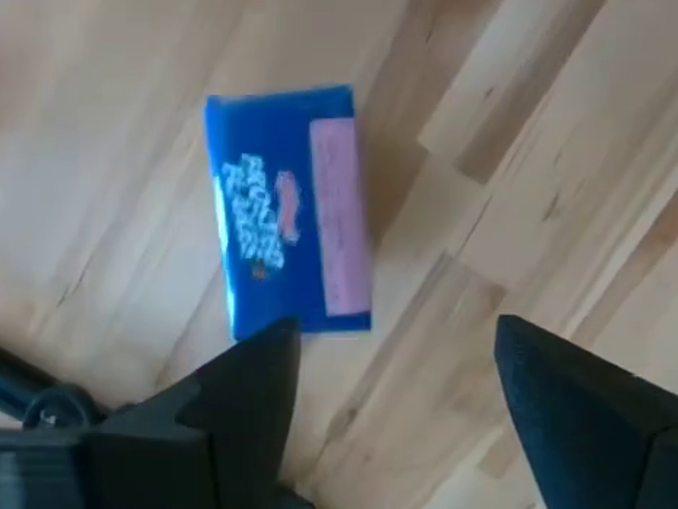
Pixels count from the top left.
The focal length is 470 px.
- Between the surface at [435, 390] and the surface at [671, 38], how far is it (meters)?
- Roughly 0.221 meters.
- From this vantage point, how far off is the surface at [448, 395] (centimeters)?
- Roughly 26.5 centimeters.
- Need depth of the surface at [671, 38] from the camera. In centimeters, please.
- Roughly 23.0 centimeters.
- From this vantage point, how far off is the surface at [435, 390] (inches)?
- Roughly 10.4 inches.
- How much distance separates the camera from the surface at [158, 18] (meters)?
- Roughly 0.244 meters.
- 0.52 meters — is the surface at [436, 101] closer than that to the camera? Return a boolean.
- True
